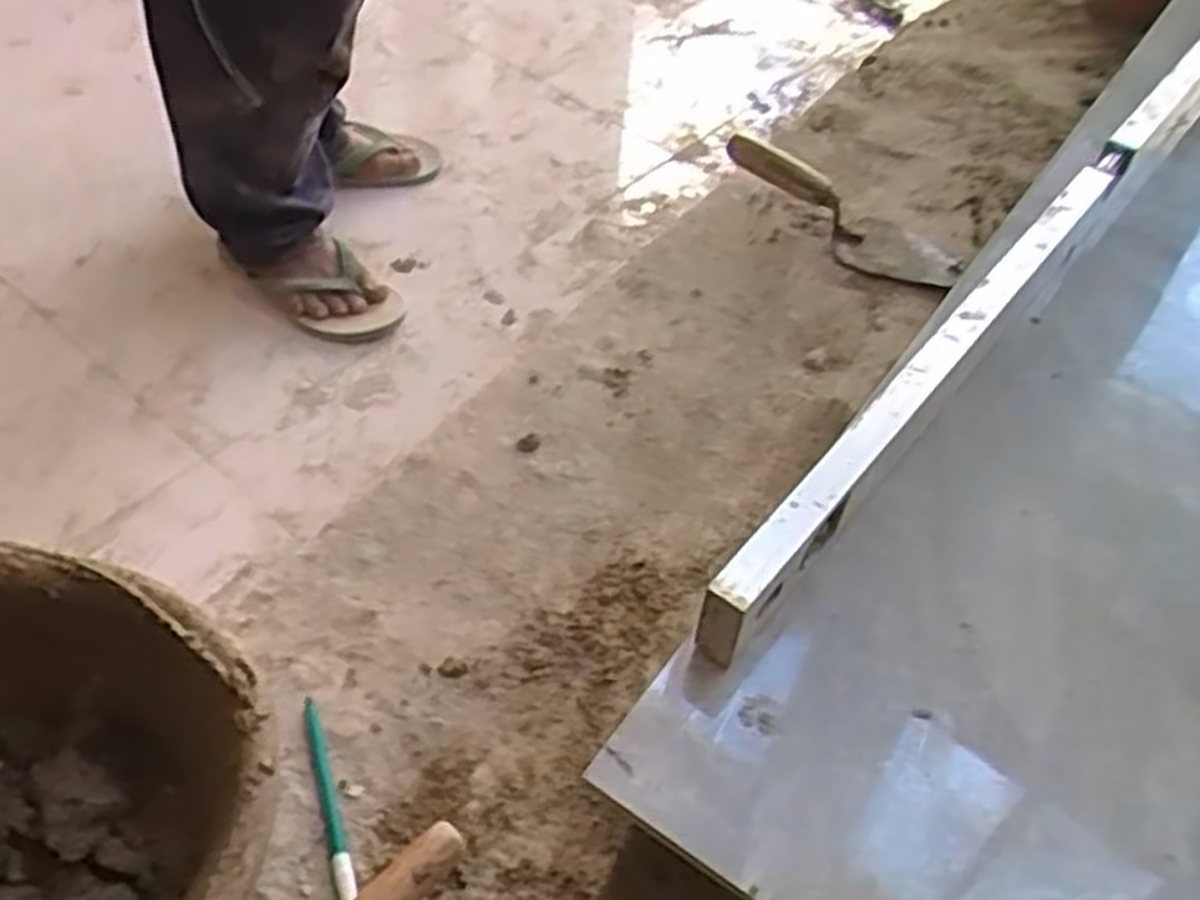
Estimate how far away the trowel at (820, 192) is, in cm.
106.7
